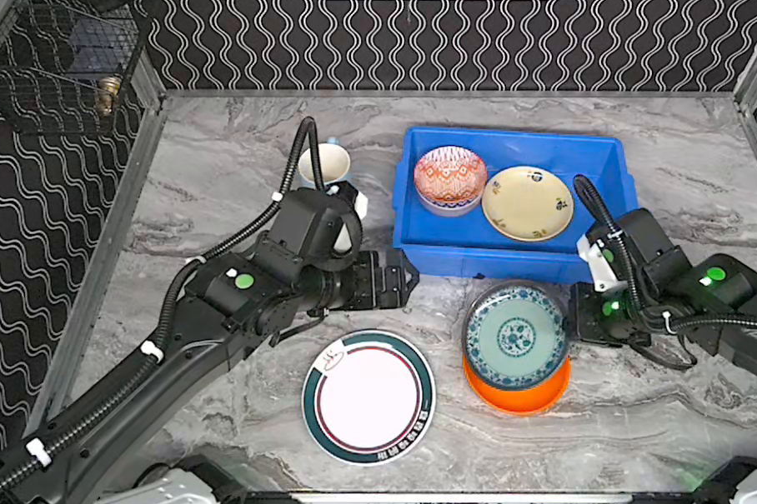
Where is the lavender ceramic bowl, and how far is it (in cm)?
(439, 209), 97.8 cm
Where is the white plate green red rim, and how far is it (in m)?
(368, 396), 0.850 m
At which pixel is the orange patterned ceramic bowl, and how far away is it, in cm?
(446, 176), 104.6 cm
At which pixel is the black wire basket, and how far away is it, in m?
(72, 41), 0.924 m
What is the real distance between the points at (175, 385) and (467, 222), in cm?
59.2
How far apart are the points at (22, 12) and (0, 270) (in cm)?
33.4
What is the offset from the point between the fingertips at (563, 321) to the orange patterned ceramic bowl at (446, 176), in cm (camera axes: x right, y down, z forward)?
-14.2, -18.3, 23.5
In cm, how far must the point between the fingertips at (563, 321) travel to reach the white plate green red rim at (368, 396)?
28.4
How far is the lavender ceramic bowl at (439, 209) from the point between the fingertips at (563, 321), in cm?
26.4
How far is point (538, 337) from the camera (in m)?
0.82
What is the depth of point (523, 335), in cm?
83.3
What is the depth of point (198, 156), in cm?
113.7
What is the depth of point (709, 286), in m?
0.56
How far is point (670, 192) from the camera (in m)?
1.07
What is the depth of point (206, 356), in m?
0.50
